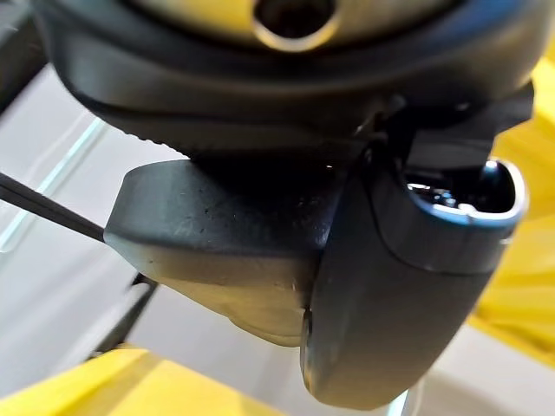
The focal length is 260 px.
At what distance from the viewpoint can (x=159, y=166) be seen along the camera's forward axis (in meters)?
0.102

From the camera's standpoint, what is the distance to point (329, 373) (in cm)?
9.6

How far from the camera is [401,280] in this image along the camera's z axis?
0.065 metres

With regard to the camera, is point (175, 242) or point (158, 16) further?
point (175, 242)

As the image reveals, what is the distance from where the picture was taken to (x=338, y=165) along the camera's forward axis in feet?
0.269

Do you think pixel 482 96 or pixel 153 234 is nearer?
pixel 482 96

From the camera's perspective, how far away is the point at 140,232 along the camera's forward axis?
3.68 inches

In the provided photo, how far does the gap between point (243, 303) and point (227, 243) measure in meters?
0.038

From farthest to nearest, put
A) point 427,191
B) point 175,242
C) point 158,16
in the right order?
point 175,242 > point 427,191 > point 158,16

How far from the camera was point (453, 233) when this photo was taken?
0.185ft

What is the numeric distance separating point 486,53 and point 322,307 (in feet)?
0.241

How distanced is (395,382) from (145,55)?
11.4 cm

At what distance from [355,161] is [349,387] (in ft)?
0.274

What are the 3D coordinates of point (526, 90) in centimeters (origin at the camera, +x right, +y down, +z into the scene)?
(5.0, -2.8, 5.5)

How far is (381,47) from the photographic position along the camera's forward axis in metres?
0.046

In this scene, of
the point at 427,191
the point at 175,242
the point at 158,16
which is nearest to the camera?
the point at 158,16

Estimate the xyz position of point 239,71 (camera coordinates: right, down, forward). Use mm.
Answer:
(-9, -27, 48)

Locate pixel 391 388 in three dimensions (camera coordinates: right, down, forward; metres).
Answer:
(0.037, 0.060, 0.094)

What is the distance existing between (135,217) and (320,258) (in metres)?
0.068

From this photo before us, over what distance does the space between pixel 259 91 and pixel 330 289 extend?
5.7 cm

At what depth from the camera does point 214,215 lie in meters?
0.090

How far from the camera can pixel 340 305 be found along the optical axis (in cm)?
7.7

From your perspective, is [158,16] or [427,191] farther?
[427,191]
